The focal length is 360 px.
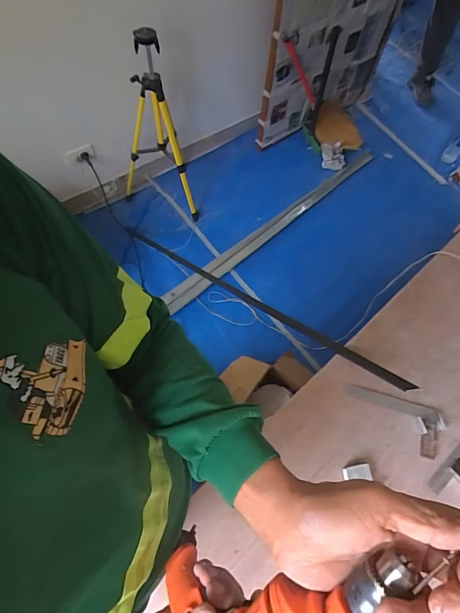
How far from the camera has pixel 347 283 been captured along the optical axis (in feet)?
5.527

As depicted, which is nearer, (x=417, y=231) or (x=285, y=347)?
(x=285, y=347)

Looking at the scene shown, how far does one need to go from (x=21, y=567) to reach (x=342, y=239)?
174.8 cm

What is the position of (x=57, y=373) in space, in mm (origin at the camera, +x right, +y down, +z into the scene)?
(-118, 46, 244)

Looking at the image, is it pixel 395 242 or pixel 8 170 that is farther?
pixel 395 242

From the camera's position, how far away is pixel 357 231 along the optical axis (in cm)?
177.8

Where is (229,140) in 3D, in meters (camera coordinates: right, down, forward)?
(-0.005, -0.891, 1.917)

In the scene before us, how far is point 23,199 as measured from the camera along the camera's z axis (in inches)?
9.09

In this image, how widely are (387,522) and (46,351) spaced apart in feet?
0.843

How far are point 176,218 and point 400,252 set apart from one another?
43.70 inches

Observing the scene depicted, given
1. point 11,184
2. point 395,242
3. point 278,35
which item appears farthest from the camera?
point 395,242

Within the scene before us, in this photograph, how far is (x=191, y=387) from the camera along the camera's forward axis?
1.172 feet

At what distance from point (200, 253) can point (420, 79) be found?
164.4cm

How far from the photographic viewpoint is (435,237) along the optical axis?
172.1 cm

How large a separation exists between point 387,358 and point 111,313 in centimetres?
67.7

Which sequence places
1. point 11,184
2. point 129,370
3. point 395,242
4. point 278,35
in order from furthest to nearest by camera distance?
point 395,242 > point 278,35 > point 129,370 > point 11,184

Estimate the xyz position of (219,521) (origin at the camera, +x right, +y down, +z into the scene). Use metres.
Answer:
(-0.019, 0.400, 0.662)

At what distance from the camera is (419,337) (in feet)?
2.682

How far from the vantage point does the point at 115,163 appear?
161.2 cm

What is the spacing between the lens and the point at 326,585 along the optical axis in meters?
0.262

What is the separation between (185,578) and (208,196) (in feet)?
5.587

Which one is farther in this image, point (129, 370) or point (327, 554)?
point (129, 370)

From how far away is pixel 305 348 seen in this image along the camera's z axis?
155.9cm
